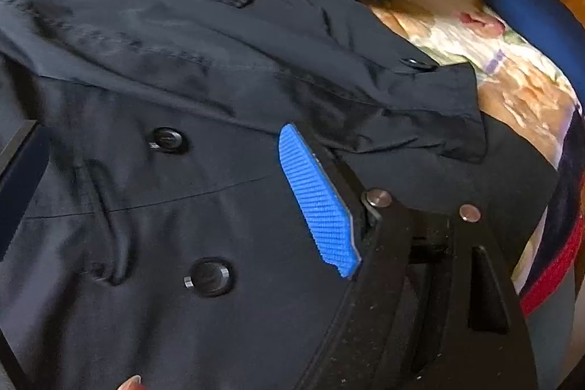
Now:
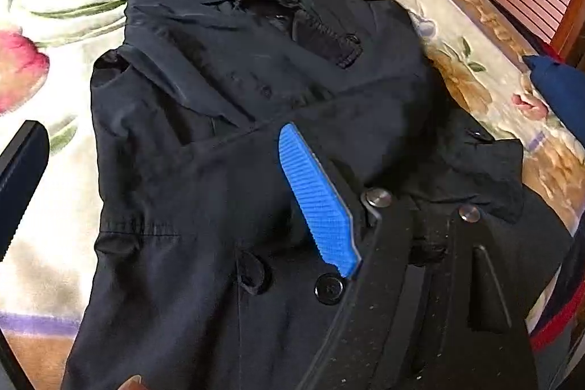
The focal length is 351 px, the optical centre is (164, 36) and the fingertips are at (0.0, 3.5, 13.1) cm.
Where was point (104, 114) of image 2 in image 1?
out of view
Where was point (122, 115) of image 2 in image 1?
out of view
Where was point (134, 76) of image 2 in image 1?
out of view
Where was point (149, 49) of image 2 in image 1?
[4, 23]
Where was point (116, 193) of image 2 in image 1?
out of view
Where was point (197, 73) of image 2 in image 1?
[57, 39]
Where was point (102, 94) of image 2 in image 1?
out of view
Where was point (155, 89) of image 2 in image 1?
[7, 62]
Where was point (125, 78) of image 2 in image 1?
out of view
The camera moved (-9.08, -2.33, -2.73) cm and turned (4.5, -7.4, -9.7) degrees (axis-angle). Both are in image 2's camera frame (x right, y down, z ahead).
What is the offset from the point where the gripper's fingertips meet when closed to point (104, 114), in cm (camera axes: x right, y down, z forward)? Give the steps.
Same point in image 1: out of view, so can't triangulate
Estimated depth ≈ 28.4 cm
Right of the camera ≈ -5.0 cm
Down from the camera ≈ 6.5 cm
Offset = (right, down, depth) − fingertips = (-5.0, 6.5, 28.4) − (0.0, 3.5, 13.1) = (-5.0, 3.0, 15.3) cm
Between the fingers? no
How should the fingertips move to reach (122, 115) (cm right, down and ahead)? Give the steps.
Same point in image 1: out of view, so can't triangulate
Estimated depth ≈ 28.1 cm
Right of the camera ≈ -3.4 cm
Down from the camera ≈ 6.5 cm
Offset = (right, down, depth) − fingertips = (-3.4, 6.5, 28.1) − (0.0, 3.5, 13.1) = (-3.4, 3.0, 15.0) cm
Between the fingers? no
